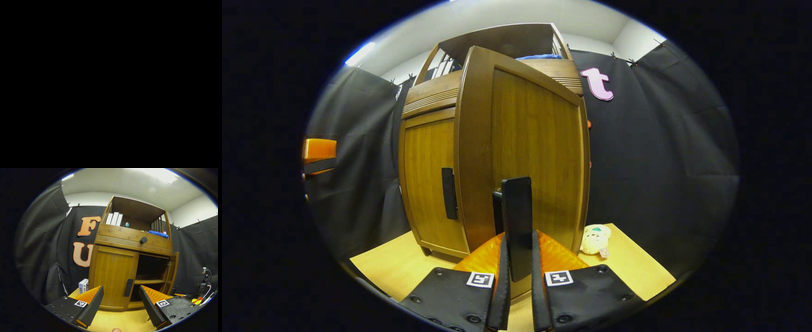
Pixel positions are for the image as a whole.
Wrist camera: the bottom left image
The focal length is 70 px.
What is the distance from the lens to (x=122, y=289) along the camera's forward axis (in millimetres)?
376

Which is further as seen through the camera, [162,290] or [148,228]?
[148,228]

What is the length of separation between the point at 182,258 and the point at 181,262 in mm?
81

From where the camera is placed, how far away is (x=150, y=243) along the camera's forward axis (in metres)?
0.399

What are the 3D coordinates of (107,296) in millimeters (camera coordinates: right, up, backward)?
(-25, -330, -375)

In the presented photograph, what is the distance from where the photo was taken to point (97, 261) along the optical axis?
39.9 centimetres

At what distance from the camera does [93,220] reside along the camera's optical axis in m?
0.879

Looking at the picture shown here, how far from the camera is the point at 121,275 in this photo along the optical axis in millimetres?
388

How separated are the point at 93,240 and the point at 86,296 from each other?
78.0 cm

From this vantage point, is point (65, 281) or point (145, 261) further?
point (65, 281)

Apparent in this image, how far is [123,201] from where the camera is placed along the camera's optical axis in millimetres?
586

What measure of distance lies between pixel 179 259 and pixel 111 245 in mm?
1150

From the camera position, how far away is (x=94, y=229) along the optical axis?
85.2 centimetres

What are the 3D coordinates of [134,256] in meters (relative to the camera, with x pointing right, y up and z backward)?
(0.143, -0.044, -0.398)

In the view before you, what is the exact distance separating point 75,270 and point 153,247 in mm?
906

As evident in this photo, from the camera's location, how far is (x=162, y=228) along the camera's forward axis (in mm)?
541

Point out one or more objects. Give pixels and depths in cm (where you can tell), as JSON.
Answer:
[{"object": "round dark knob", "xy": [143, 239], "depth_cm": 37.0}, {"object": "pale wooden table", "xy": [123, 320]}]

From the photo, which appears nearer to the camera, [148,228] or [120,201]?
[120,201]
